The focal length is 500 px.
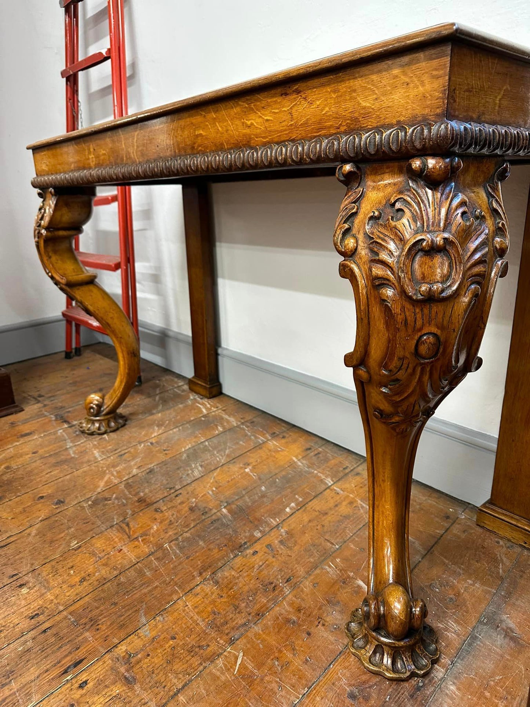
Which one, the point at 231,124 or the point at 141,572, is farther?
the point at 141,572

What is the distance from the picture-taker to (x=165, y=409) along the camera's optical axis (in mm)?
1651

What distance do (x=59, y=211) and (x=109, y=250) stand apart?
0.98m

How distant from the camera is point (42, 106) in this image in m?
2.13

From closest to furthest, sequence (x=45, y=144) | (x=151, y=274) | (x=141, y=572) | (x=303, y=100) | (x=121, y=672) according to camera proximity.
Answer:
(x=303, y=100) < (x=121, y=672) < (x=141, y=572) < (x=45, y=144) < (x=151, y=274)

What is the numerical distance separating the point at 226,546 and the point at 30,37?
7.07ft

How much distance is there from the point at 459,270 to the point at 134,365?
3.73 ft

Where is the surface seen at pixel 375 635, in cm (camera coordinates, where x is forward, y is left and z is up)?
(75, -17, -42)

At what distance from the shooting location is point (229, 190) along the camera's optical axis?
5.04 feet

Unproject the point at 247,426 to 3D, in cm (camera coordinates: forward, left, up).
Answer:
(151, 5, -22)

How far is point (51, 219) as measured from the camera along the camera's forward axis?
131 cm

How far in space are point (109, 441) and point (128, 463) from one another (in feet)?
0.52

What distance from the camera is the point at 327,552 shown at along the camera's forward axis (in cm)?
98

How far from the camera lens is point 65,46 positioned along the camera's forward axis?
2033 millimetres

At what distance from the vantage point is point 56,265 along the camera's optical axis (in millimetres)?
1375

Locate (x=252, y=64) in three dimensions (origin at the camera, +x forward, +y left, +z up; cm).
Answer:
(133, 3, 77)

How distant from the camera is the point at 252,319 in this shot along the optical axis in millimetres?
1590

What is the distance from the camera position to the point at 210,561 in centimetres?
97

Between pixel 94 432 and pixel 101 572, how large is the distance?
0.62m

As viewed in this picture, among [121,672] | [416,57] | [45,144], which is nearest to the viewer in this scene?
[416,57]

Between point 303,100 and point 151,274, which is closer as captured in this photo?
point 303,100

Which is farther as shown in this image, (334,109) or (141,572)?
(141,572)

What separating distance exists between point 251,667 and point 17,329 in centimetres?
188
